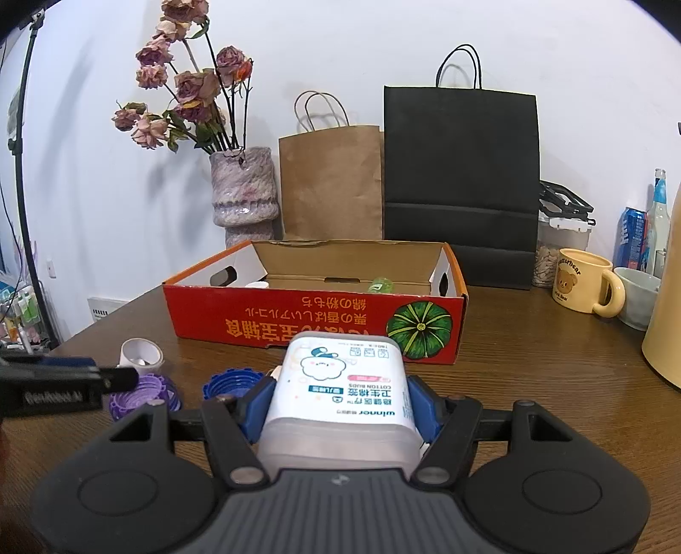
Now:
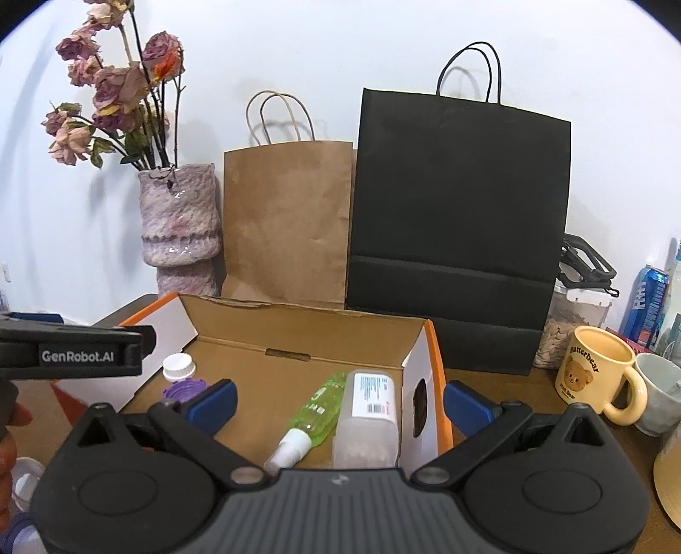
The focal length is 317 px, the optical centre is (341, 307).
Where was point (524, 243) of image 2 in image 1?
[509, 185]
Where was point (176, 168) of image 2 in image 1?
[244, 149]
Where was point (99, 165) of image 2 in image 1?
[175, 149]
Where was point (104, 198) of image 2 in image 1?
[164, 184]
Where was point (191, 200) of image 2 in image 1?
[257, 173]
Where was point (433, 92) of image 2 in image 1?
[433, 85]
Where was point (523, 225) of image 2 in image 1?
[507, 172]
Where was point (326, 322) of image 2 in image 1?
[370, 250]
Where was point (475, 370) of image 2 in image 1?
[486, 286]
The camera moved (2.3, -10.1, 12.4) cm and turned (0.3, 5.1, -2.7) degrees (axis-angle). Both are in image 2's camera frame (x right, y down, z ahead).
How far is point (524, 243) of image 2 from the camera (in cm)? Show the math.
Same point in image 1: (509, 185)
Lens distortion: too large to triangulate
Depth by eye ≈ 30.8 cm
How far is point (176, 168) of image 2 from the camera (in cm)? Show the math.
Same point in image 1: (244, 149)
Lens distortion: too large to triangulate
Depth by eye ≈ 36.2 cm
